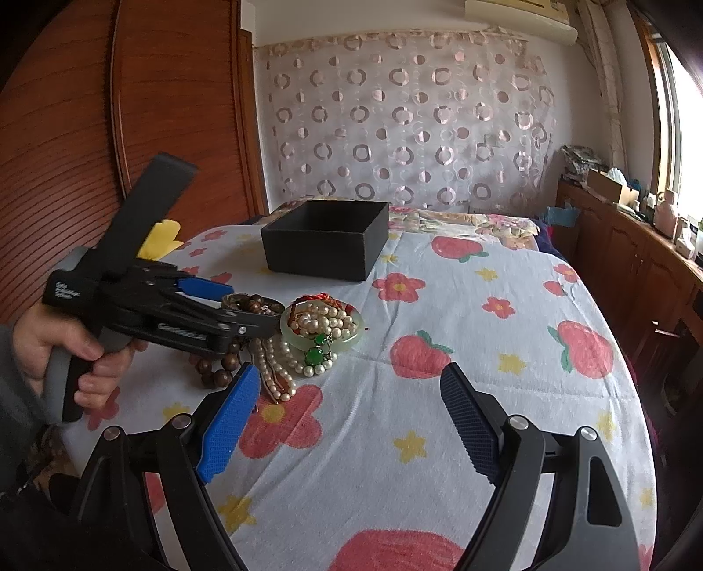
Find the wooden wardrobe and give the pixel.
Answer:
[131, 131]

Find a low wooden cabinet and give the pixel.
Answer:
[636,263]

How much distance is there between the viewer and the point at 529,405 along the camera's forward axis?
0.497 feet

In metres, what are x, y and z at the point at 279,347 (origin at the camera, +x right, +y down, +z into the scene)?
(-0.059, 0.043, 0.220)

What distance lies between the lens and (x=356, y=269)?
289mm

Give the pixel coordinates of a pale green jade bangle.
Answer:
[346, 343]

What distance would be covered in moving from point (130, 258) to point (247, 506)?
156 mm

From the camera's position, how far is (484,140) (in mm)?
1571

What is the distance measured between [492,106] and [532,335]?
2029 mm

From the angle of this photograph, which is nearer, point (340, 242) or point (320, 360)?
point (320, 360)

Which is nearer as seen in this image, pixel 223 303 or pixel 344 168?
pixel 223 303

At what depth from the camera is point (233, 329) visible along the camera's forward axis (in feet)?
0.534

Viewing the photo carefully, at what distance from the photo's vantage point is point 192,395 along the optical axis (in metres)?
0.178

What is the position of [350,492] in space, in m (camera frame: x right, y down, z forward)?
(0.000, 0.109, 0.122)

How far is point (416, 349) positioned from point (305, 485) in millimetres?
133

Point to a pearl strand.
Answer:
(282, 372)

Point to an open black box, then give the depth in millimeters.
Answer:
(325,239), 281 millimeters

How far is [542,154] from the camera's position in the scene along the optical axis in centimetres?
144.7

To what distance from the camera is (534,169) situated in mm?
1530

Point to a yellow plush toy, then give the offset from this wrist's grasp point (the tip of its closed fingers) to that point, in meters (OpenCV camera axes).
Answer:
(162, 234), offset (-0.536, -0.211, 0.493)

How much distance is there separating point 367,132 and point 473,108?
84.7 centimetres

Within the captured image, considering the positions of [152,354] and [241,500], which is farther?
[152,354]

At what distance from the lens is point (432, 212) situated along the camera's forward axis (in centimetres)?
130.6
